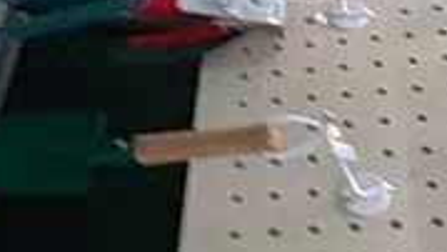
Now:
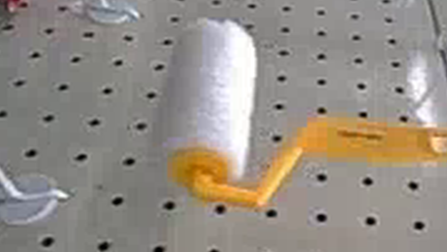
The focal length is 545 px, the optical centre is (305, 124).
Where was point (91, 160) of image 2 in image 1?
[396, 154]
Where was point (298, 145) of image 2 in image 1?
out of view
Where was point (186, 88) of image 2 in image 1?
out of view
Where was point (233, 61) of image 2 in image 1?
out of view
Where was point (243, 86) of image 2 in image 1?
out of view
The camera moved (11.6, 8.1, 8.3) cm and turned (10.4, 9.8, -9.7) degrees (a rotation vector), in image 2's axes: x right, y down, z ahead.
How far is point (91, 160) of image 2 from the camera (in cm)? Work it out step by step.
Match in image 1: (396, 154)
Lens distortion: small
Corrected for the turn = (396, 154) rotated by (-10.4, -9.8, 9.7) degrees = (288, 261)
Shift in x = 288 - 91 = 197 px
Pixels from centre = 288 - 305 = -17 px
Depth = (focal length × move right - pixels from centre × move ahead) / shift = (545 × 11.6 - (-17) × 8.3) / 197 = (6322 - (-141.1)) / 197 = 6463.1 / 197 = 32.8 cm
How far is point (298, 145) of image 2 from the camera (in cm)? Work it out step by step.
Match in image 1: out of view, so can't triangulate
Depth ≈ 24.8 cm
